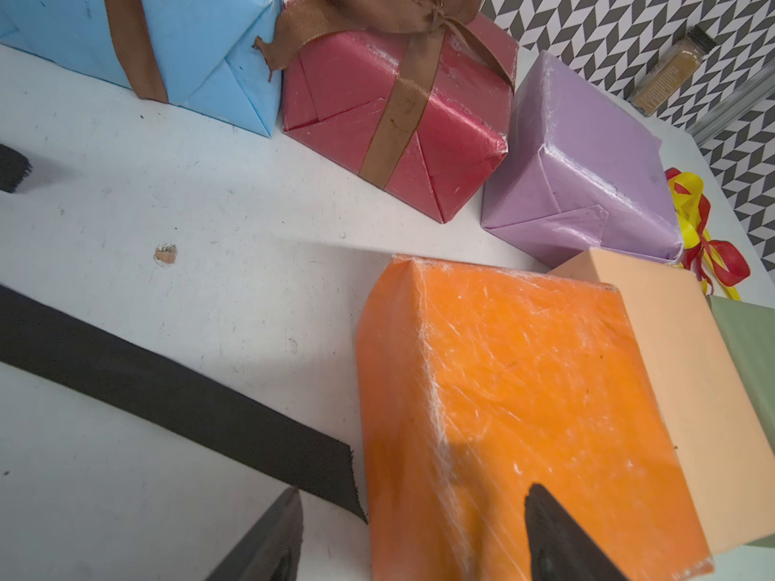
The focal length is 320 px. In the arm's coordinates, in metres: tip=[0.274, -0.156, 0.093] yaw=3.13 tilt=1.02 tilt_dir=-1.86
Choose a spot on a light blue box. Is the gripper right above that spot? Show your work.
Light blue box: at (203, 33)
Going straight down, the gripper lands at: (326, 488)
Offset right in the picture ≈ -0.096 m
Offset up in the picture ≈ 0.193 m
Picture right, in the arm's axes = (cos(yaw), sin(yaw)) = (cos(3.13), sin(3.13)) = (-1.000, 0.012)
Picture up, in the arm's axes = (-sin(yaw), cos(yaw)) = (-0.012, -1.000)
Move = offset right × picture right + offset up × picture up = -0.096 × (-1.000, 0.012) + 0.193 × (-0.012, -1.000) = (0.094, -0.194) m
New position = tip + move = (0.274, -0.156) + (0.094, -0.194) = (0.368, -0.350) m
Length of the move = √(0.094² + (-0.194)²) = 0.216 m
Lined up (within 0.02 m)? 0.216 ≥ 0.02, so no
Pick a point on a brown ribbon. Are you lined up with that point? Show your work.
Brown ribbon: at (129, 31)
Going straight down, the gripper lands at: (326, 488)
Offset right in the picture ≈ -0.128 m
Offset up in the picture ≈ 0.189 m
Picture right, in the arm's axes = (cos(yaw), sin(yaw)) = (cos(3.13), sin(3.13)) = (-1.000, 0.012)
Picture up, in the arm's axes = (-sin(yaw), cos(yaw)) = (-0.012, -1.000)
Move = offset right × picture right + offset up × picture up = -0.128 × (-1.000, 0.012) + 0.189 × (-0.012, -1.000) = (0.126, -0.191) m
New position = tip + move = (0.274, -0.156) + (0.126, -0.191) = (0.400, -0.347) m
Length of the move = √(0.126² + (-0.191)²) = 0.229 m
Lined up (within 0.02 m)? 0.229 ≥ 0.02, so no
